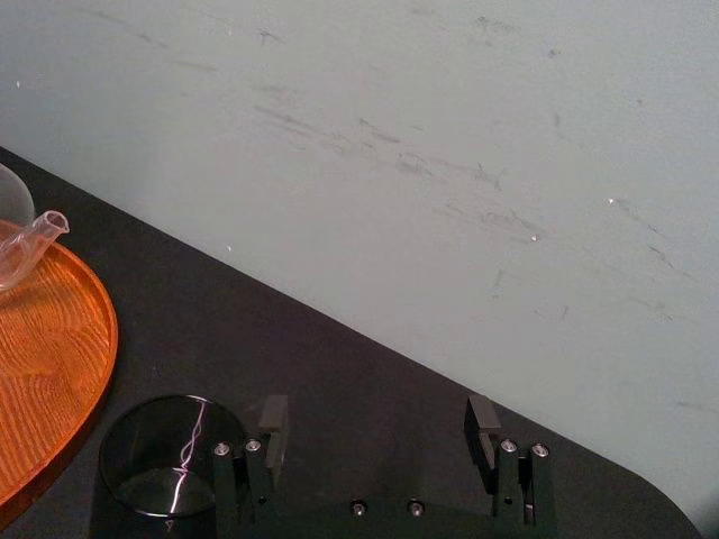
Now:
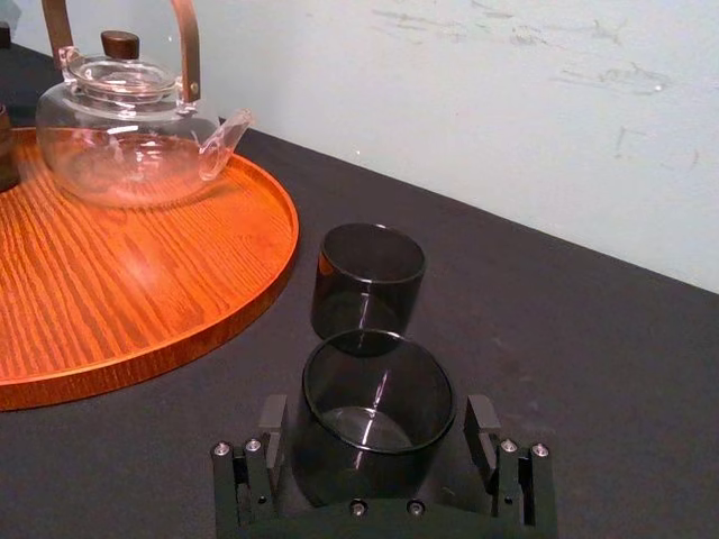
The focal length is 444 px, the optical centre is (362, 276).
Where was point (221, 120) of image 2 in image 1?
[71, 188]
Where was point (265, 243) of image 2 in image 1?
[63, 386]
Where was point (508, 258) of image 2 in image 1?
[375, 404]
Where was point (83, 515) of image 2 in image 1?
out of view
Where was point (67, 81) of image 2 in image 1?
out of view
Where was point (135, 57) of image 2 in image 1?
out of view
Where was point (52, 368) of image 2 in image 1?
out of view
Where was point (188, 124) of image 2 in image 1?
out of view
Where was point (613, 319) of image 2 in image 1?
[480, 491]
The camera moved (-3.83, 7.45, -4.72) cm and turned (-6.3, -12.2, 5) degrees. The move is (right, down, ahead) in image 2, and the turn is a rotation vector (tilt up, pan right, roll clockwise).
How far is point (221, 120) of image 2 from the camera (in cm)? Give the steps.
Same point in image 1: (71, 188)
Lens distortion: small
With the camera's turn undone = (71, 188) rotated by (6.3, 12.2, -5) degrees = (178, 168)
Disparity in y = 168 - 120 = 48 px
Pixels from centre = 168 - 276 = -108 px
Depth = (focal length * move down - pixels from centre * move ahead) / disparity = (444 * 7.45 - (-108) * (-4.72)) / 48 = (3307.8 - 509.76) / 48 = 2798.04 / 48 = 58.3 cm
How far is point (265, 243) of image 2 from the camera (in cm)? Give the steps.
Same point in image 1: (63, 386)
Lens distortion: small
With the camera's turn undone = (63, 386) rotated by (6.3, 12.2, -5) degrees = (196, 345)
Disparity in y = 345 - 243 = 102 px
Pixels from centre = 345 - 276 = 69 px
Depth = (focal length * move down - pixels from centre * move ahead) / disparity = (444 * 7.45 - 69 * (-4.72)) / 102 = (3307.8 - (-325.68)) / 102 = 3633.48 / 102 = 35.6 cm
